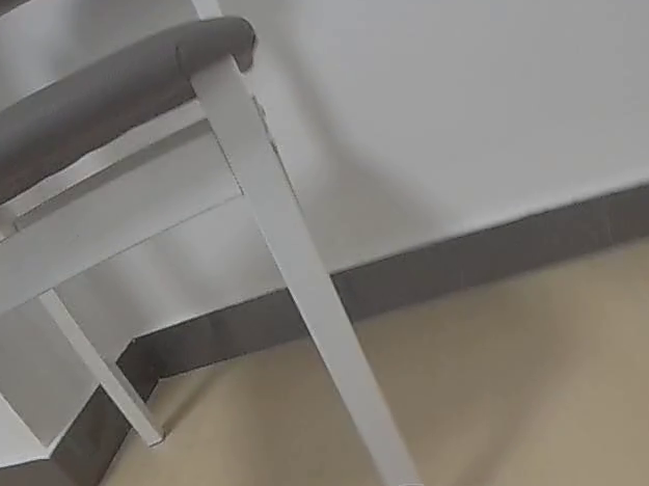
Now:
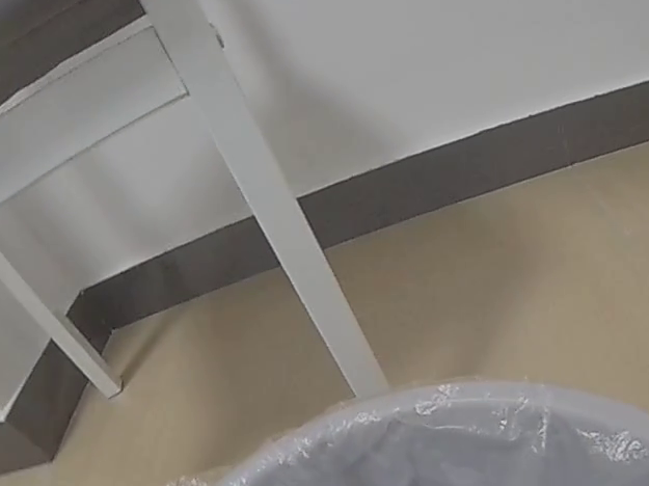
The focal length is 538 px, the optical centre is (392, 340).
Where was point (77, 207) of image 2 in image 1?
[135, 261]
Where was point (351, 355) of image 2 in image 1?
[379, 437]
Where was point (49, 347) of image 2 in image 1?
[97, 392]
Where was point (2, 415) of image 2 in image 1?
[46, 453]
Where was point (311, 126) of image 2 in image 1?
[361, 200]
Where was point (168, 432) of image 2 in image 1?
[204, 485]
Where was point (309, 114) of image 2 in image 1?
[361, 191]
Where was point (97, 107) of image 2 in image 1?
[159, 199]
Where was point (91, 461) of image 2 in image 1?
out of view
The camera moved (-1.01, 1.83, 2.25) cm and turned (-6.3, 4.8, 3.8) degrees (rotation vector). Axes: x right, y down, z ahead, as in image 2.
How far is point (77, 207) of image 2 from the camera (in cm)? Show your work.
Match in image 1: (135, 261)
Lens distortion: too large to triangulate
Depth by eye: about 72.9 cm
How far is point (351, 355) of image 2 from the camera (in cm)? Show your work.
Match in image 1: (379, 437)
Lens distortion: small
Corrected for the turn = (379, 437) rotated by (6.3, -4.8, -3.8) degrees = (339, 379)
Shift in y = 379 - 355 = 24 px
Pixels from centre = 379 - 340 = 39 px
Depth = (focal length * move down - pixels from centre * move ahead) / shift = (538 * 1.83 - 39 * 2.25) / 24 = (984.54 - 87.75) / 24 = 896.79 / 24 = 37.4 cm
